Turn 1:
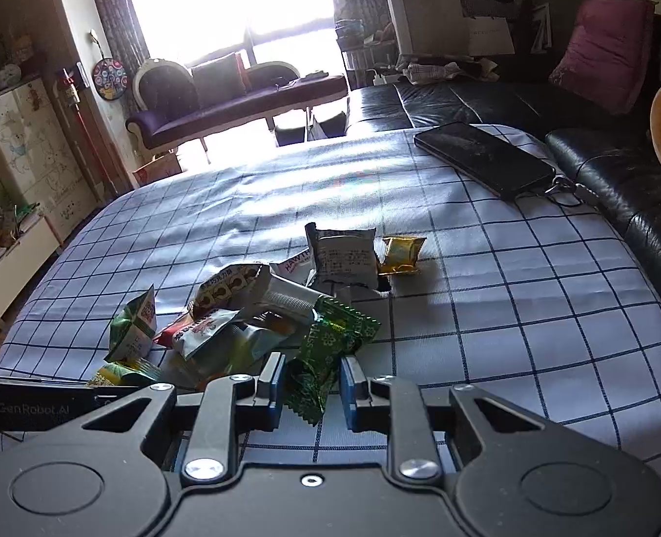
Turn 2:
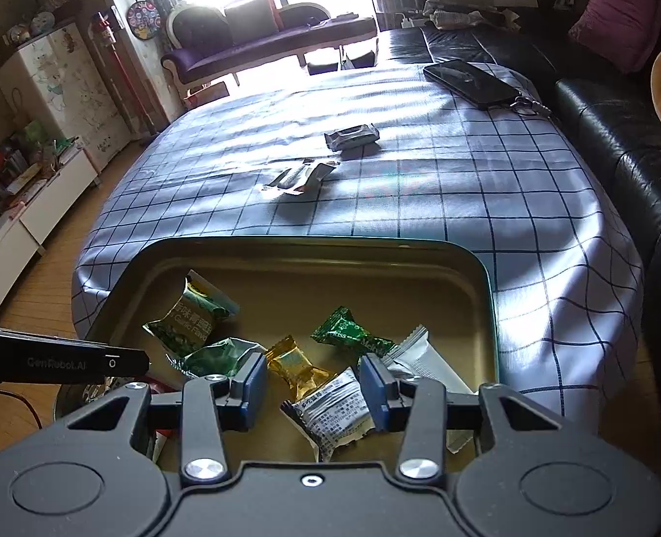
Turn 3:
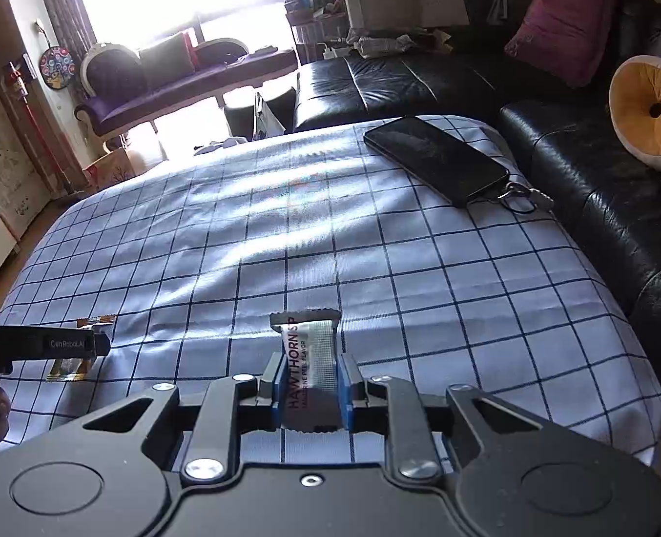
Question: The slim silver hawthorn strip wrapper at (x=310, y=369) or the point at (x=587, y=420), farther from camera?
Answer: I think the point at (x=587, y=420).

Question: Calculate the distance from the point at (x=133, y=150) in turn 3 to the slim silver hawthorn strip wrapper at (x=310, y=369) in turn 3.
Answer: It's about 3.167 m.

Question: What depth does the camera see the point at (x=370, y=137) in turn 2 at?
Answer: Around 0.415 m.

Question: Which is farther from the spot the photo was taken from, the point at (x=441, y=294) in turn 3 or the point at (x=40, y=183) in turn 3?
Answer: The more distant is the point at (x=40, y=183) in turn 3.

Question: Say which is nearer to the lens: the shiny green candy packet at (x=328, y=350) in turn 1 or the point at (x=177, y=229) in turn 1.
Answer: The shiny green candy packet at (x=328, y=350) in turn 1 is closest.

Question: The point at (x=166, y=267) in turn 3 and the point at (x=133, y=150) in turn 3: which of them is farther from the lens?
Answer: I think the point at (x=133, y=150) in turn 3.

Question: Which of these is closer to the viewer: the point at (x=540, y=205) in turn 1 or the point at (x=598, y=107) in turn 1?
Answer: The point at (x=540, y=205) in turn 1, it seems.

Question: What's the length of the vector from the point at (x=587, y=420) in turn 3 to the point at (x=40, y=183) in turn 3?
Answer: roughly 3.181 m

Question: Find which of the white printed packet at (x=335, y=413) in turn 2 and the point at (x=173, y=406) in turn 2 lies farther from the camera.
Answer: I'd go with the white printed packet at (x=335, y=413) in turn 2.

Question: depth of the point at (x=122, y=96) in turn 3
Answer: I'd say 2.272 m.

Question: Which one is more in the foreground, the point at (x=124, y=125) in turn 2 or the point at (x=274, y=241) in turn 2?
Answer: The point at (x=274, y=241) in turn 2 is closest.

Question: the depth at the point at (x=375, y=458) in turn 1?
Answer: Its depth is about 0.164 m.

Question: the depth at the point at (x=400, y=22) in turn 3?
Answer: Maybe 1.756 m.

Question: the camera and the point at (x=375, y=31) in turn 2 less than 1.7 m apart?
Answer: Nope

